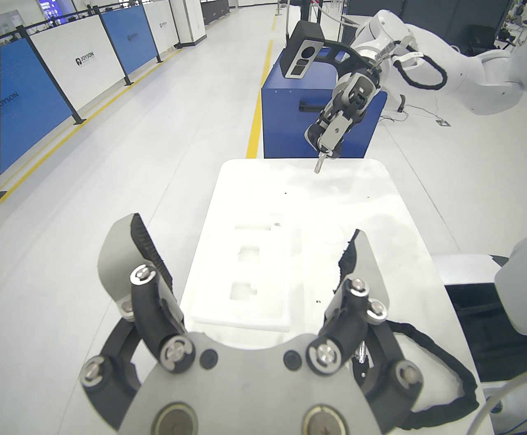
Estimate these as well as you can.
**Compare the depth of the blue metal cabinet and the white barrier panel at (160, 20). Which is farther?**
The white barrier panel is further.

